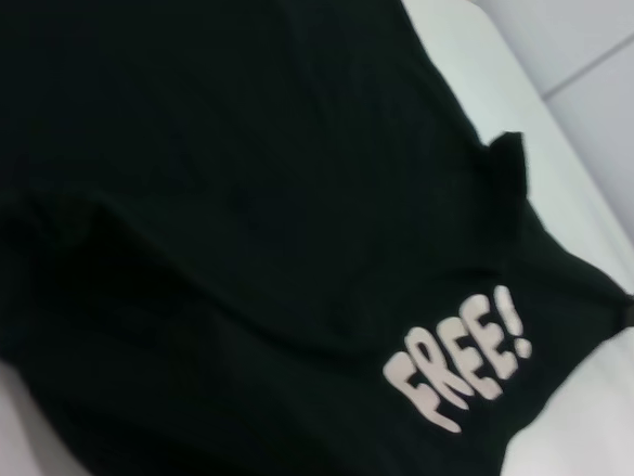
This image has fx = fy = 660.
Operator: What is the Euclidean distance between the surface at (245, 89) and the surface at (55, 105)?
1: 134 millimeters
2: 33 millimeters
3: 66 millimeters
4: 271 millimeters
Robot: 1
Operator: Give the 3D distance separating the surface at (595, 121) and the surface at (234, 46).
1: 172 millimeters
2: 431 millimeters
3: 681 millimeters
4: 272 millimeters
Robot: 3
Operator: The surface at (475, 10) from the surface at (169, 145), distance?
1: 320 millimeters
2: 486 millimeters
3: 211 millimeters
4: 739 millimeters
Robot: 4
